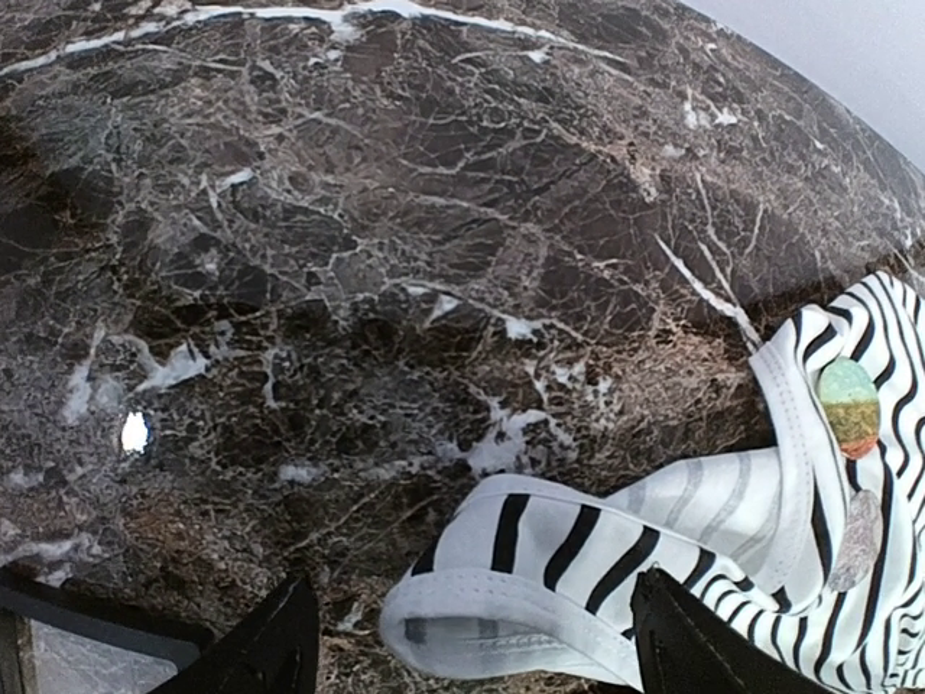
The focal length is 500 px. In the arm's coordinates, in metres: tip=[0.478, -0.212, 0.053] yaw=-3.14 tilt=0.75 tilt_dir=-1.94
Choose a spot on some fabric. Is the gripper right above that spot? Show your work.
Fabric: at (795, 538)
Where the gripper would land: (467, 607)
Error right in the picture ~ 0.109 m
Error up in the picture ~ 0.000 m
Picture right, in the arm's axes = (cos(yaw), sin(yaw)) = (cos(-3.14), sin(-3.14)) = (-1.000, -0.002)
Picture up, in the arm's axes = (-sin(yaw), cos(yaw)) = (0.002, -1.000)
Move = error right * picture right + error up * picture up = 0.109 * (-1.000, -0.002) + 0.000 * (0.002, -1.000) = (-0.109, 0.000) m
New position = tip + move = (0.478, -0.212) + (-0.109, 0.000) = (0.369, -0.212) m
Length of the move = sqrt((-0.109)**2 + 0.000**2) = 0.109 m
Lined up (within 0.02 m)? 0.109 >= 0.02, so no
